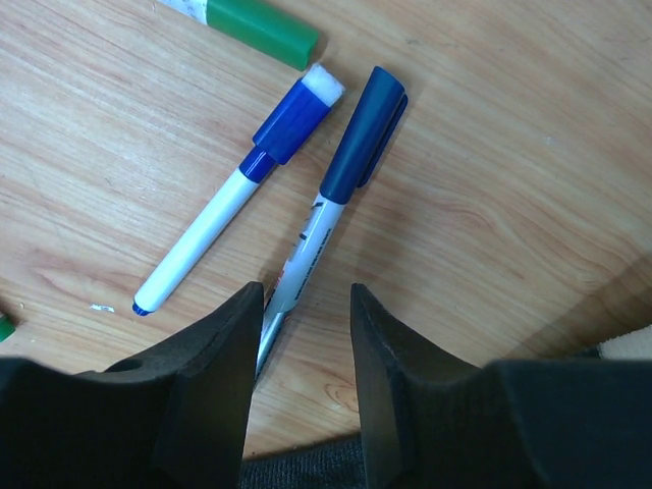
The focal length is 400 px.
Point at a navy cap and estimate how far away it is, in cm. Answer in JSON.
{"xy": [383, 101], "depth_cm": 11.6}
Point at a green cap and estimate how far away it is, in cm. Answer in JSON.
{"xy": [250, 20], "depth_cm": 10.8}
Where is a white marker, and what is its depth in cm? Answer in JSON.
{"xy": [309, 101], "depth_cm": 11.5}
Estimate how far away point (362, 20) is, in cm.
11.7
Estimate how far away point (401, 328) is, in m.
0.099
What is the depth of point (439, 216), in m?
0.141
